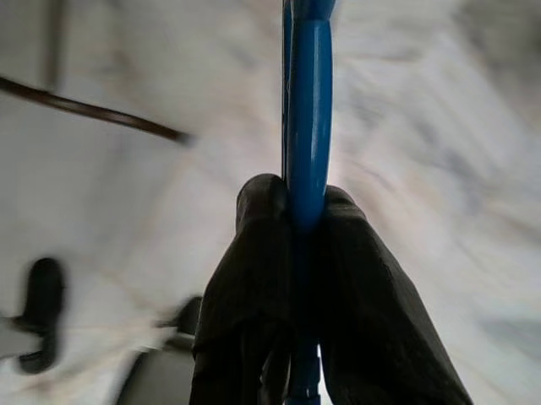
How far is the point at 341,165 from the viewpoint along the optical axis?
66.5 cm

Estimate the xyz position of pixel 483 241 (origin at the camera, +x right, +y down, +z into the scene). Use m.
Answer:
(0.447, 0.094, 0.723)

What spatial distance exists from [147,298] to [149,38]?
0.55 meters

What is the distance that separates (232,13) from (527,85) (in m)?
0.69

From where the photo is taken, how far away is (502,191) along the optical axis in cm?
74.6

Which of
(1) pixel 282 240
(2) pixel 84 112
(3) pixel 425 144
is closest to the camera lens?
(1) pixel 282 240

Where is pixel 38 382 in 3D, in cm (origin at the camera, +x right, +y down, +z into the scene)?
(-38.5, 30.5, 55.6)

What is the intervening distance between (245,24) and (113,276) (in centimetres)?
58.0

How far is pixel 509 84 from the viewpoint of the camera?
30.45 inches

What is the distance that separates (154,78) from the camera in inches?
28.53

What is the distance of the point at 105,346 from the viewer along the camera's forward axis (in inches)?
22.59

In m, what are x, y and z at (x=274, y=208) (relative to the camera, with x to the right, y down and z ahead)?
(0.000, 0.002, 0.071)

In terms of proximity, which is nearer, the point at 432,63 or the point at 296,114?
the point at 296,114

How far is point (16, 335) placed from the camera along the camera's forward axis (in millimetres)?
556

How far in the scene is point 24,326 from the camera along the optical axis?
21.93 inches

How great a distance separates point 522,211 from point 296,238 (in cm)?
86.5

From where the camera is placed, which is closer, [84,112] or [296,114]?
[296,114]

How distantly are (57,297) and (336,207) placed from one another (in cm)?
64.8

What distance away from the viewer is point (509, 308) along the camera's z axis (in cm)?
72.0

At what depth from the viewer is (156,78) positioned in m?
0.72

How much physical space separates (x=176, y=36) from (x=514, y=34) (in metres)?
0.77

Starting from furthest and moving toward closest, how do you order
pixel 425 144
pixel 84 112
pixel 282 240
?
pixel 425 144 > pixel 84 112 > pixel 282 240

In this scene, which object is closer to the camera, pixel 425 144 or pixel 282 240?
pixel 282 240
